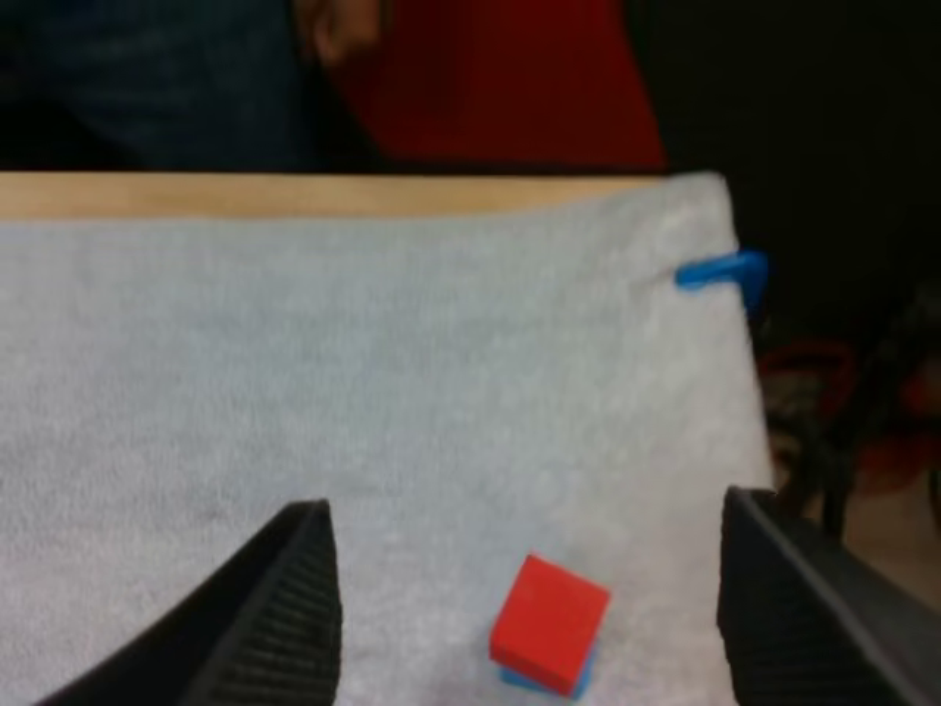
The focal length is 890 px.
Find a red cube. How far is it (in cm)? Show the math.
Location: (549, 621)
Opposite edges: (525, 676), (572, 574)
Size in pixels = √((572 - 525)² + (676 - 574)²) = 112 px
Actual size ≈ 4.8 cm
Depth = focal length · actual size / size in pixels = 890 · 4.8 / 112 = 38.1 cm
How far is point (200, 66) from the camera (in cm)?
61.1
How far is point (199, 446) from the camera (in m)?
0.492
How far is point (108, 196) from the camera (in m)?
0.578
